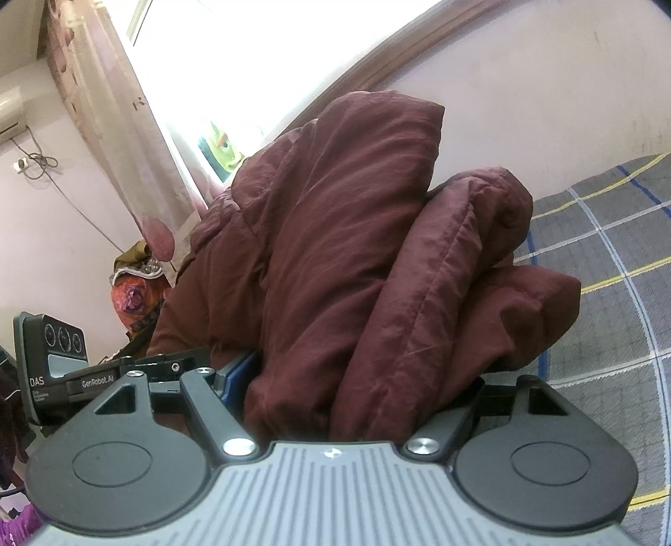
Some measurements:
Prompt: Which of the spot at pixel [246, 61] and the curtain located at [126, 139] is the camera farther from?
Response: The curtain located at [126, 139]

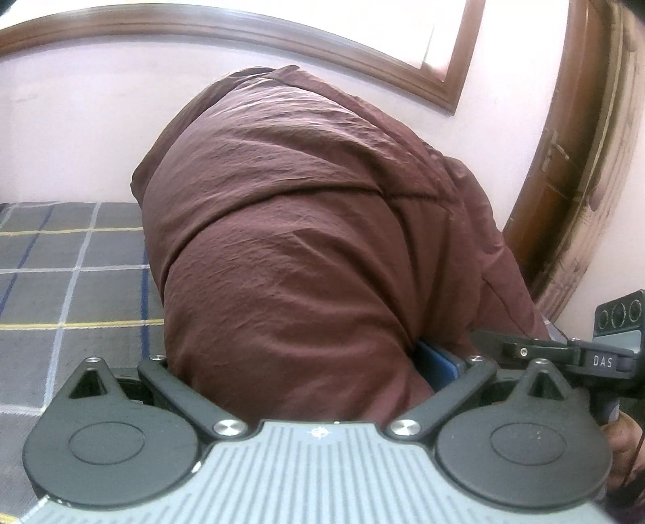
Prompt: Which of the spot at pixel [419, 104] and the spot at pixel [548, 238] is the camera farther from?
Response: The spot at pixel [548, 238]

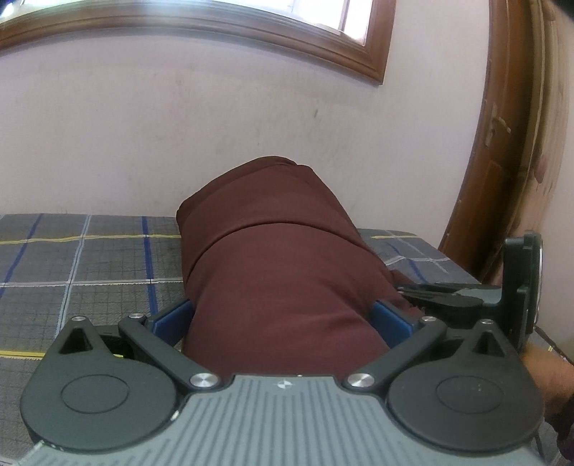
Prompt: Which of the pink wall located at [143, 143] and the spot at pixel [402, 202] is the camera farther from?
Response: The spot at pixel [402, 202]

